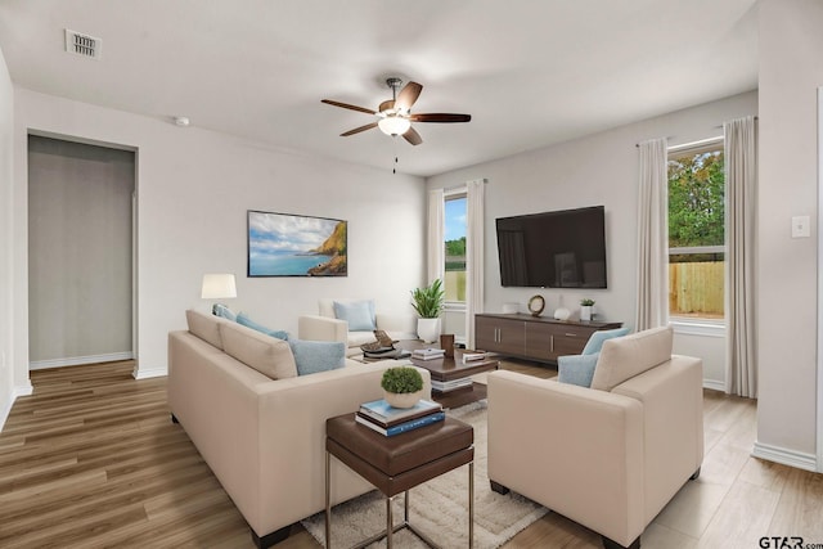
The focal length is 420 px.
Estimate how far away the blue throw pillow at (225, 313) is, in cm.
325.3
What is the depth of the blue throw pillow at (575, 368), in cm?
194.3
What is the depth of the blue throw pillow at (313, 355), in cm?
204.7
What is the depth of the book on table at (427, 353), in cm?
372.7
